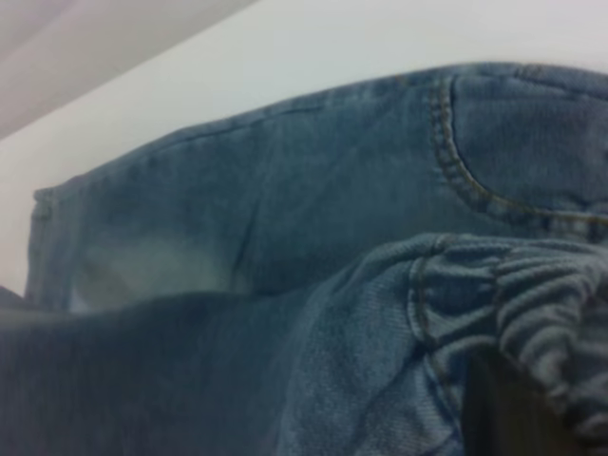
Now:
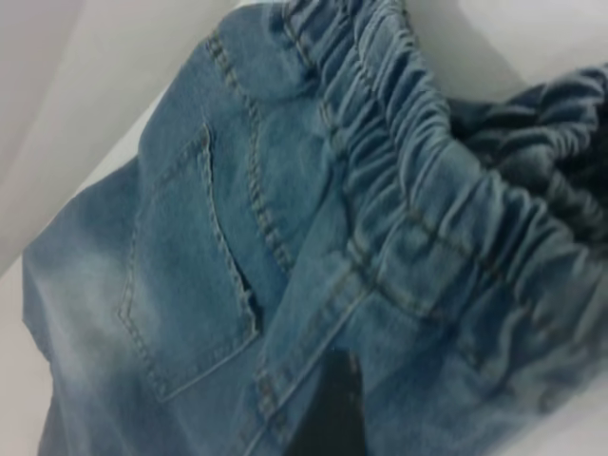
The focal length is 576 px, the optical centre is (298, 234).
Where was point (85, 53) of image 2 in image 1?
out of view
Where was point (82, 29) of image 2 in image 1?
out of view
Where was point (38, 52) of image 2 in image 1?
out of view
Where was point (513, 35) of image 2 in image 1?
out of view
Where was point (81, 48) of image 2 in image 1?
out of view
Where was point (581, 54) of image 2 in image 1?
out of view
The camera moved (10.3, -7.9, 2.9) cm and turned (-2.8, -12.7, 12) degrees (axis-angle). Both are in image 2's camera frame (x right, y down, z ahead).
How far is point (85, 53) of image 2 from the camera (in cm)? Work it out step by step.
Match in image 1: out of view, so can't triangulate
Depth ≈ 42.6 cm
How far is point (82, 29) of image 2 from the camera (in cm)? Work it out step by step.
Match in image 1: out of view, so can't triangulate
Depth ≈ 40.7 cm
